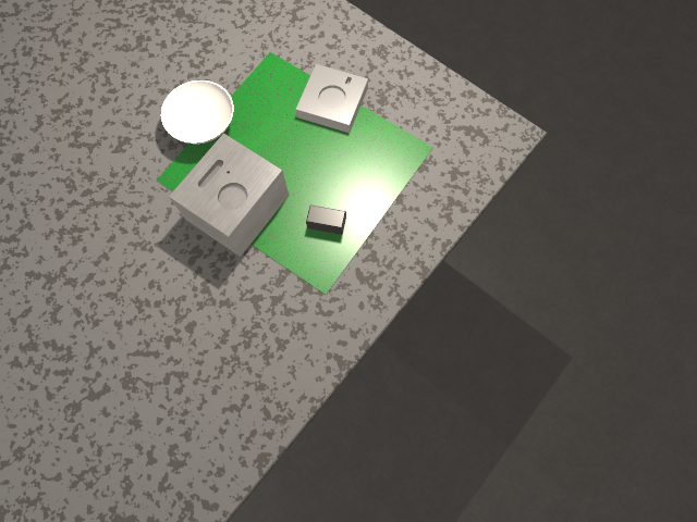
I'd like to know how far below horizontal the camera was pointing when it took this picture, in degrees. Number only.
71

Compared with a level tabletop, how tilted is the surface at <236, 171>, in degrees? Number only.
0

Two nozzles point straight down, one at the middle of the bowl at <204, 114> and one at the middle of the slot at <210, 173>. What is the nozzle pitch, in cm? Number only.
12.3

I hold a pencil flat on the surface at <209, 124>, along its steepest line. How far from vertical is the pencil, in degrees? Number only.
90

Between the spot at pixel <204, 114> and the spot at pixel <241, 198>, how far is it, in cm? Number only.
19.3

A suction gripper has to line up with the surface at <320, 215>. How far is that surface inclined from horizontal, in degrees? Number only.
0

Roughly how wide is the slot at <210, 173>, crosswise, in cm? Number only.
1.1

